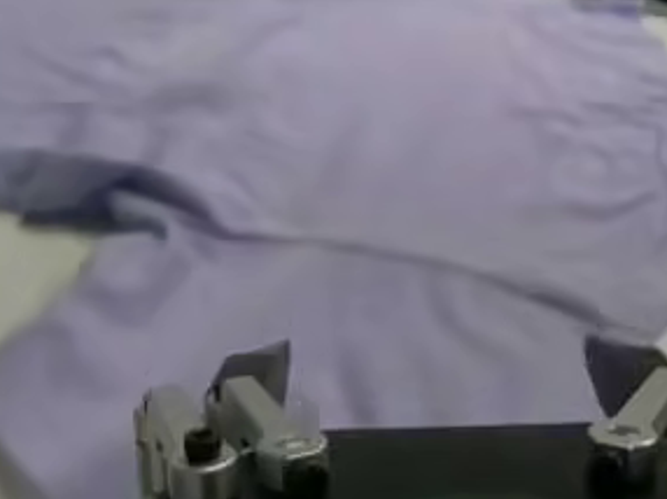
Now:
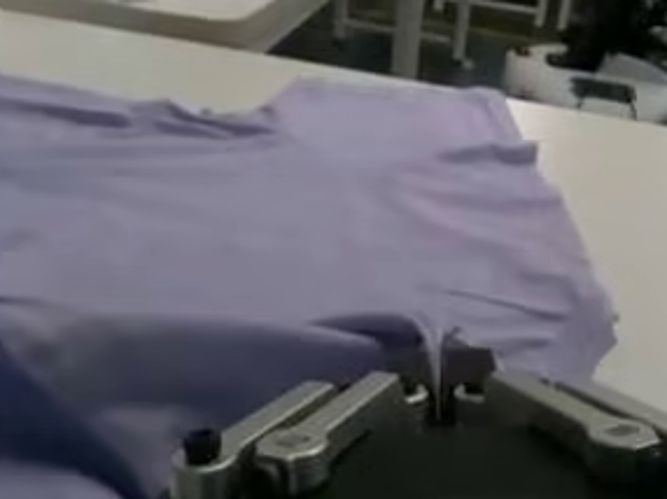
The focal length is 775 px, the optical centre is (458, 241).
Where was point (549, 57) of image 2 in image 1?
out of view
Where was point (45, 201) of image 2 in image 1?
[114, 29]
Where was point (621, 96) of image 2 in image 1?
hidden
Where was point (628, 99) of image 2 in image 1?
hidden
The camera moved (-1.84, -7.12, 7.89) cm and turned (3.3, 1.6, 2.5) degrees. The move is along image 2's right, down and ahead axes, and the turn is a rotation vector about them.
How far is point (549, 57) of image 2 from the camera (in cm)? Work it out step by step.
In image 1: out of view, so can't triangulate
Depth by eye ≈ 240.4 cm
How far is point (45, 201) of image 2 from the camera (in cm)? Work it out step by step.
In image 1: (114, 29)
Lens distortion: small
Corrected for the turn = (114, 29) rotated by (-3.3, -1.6, -2.5) degrees = (85, 89)
Parallax in y = 89 − 201 = -112 px
Pixels from centre = 89 − 241 = -152 px
Depth = (focal length × move down − pixels from centre × move ahead) / parallax = (775 × (-7.12) − (-152) × 7.89) / (-112) = (-5518 − (-1199.28)) / (-112) = -4318.72 / (-112) = 38.6 cm
